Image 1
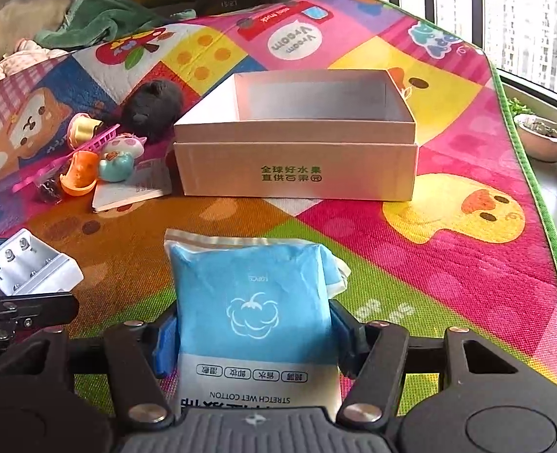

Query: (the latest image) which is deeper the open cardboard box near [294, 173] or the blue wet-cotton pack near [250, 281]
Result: the open cardboard box
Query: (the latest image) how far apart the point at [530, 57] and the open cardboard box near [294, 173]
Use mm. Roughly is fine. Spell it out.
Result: two thousand five hundred seventy-four millimetres
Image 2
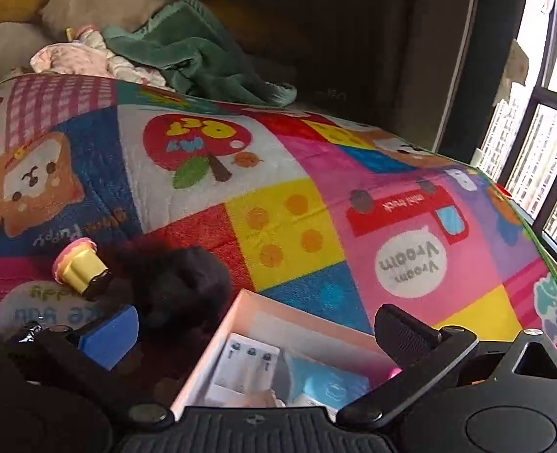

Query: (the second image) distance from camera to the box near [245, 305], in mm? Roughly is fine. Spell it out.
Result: three hundred four millimetres
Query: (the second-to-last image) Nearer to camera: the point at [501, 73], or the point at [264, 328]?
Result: the point at [264, 328]
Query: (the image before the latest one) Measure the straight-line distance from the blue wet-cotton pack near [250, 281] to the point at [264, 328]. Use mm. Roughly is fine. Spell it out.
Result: seventeen millimetres
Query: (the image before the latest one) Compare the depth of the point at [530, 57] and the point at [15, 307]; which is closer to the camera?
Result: the point at [15, 307]
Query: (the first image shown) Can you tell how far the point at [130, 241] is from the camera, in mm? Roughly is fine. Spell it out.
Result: two hundred seventy-six millimetres
